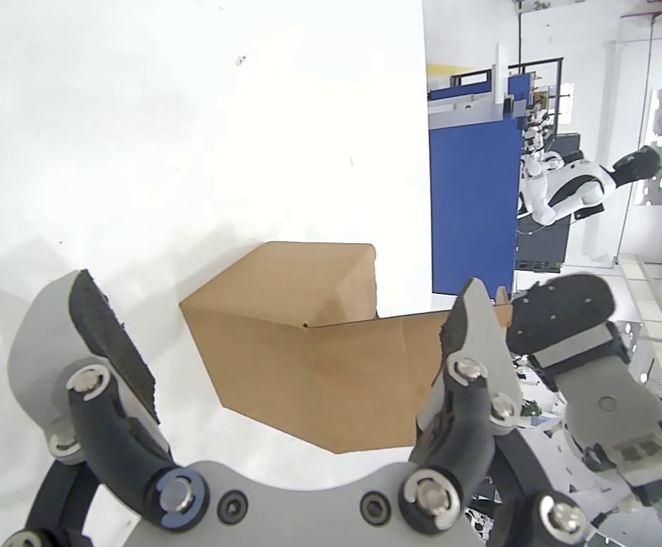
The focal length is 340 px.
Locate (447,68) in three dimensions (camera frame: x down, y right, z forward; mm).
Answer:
(-2072, 1181, 3437)

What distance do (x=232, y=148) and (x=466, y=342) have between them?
0.557ft

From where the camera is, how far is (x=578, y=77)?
5.614m

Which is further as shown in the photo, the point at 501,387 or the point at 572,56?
the point at 572,56

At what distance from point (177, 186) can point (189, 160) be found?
17mm

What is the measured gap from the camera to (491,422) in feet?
0.257

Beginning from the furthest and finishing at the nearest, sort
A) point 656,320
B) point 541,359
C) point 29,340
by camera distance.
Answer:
point 656,320, point 541,359, point 29,340

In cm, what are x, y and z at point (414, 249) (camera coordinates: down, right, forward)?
(-3.8, 13.4, 55.4)

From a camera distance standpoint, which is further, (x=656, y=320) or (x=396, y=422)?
(x=656, y=320)

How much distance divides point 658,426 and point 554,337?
0.064 m

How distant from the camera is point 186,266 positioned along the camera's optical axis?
0.578 feet

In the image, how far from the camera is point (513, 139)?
3.311ft

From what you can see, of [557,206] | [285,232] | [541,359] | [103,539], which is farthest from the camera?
[557,206]

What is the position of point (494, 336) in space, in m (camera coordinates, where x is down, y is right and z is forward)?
(0.018, 0.047, 0.100)

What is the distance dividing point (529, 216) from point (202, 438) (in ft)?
8.518

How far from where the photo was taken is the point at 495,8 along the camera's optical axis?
5030 millimetres

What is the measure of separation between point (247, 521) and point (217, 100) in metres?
0.199

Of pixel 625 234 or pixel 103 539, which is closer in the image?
pixel 103 539

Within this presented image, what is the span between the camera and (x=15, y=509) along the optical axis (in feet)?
0.360

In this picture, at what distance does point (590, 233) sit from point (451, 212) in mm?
6857

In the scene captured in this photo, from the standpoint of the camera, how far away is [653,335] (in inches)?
231.47

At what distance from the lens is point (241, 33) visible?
19.6 cm

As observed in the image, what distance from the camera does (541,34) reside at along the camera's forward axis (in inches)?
222.98
